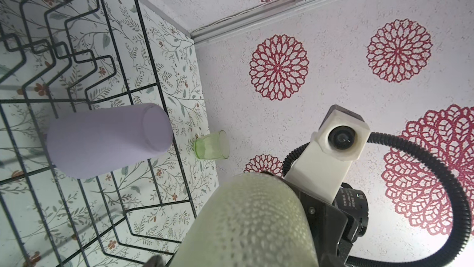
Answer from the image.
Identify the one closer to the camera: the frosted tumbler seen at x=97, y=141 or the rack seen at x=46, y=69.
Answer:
The frosted tumbler.
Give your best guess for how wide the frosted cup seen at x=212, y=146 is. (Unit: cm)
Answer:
About 7.2 centimetres.
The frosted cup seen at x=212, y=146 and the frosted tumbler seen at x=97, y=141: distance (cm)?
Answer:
About 37.4 centimetres.
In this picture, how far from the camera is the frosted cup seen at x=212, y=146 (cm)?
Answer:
About 60.7 centimetres.
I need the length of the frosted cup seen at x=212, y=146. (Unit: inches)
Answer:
About 4.2 inches.
